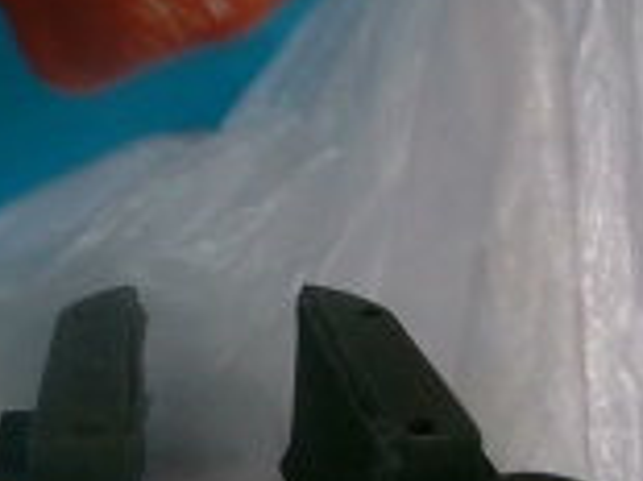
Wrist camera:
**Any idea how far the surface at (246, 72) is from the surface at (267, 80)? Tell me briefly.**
Around 0.2 in.

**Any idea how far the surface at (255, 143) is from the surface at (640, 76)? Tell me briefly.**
Around 2.8 in.

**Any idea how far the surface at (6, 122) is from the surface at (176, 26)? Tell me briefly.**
Around 0.9 in.

